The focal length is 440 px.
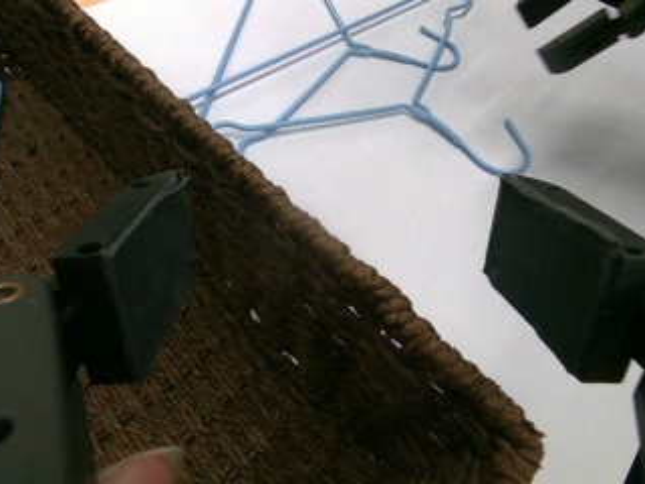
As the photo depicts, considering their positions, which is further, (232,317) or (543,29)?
(543,29)

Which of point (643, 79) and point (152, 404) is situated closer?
point (152, 404)

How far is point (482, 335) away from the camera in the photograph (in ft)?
0.816

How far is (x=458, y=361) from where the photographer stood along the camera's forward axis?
0.364ft

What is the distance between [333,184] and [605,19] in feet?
0.602

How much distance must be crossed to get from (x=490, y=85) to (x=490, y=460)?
35.0cm

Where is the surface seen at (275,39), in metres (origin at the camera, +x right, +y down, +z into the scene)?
(-0.041, -0.176, 0.378)

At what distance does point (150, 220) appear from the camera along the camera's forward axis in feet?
0.284

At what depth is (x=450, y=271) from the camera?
27.0 cm

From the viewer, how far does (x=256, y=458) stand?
0.196 meters

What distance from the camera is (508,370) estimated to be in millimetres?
240

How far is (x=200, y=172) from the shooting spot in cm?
16.0

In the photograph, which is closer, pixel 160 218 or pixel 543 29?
pixel 160 218

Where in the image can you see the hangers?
(343,111)

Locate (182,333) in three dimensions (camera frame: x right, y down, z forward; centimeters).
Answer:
(-7.2, 4.7, 22.3)

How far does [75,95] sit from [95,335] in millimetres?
216

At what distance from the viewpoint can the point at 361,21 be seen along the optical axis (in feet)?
1.337

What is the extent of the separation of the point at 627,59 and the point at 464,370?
1.529 ft
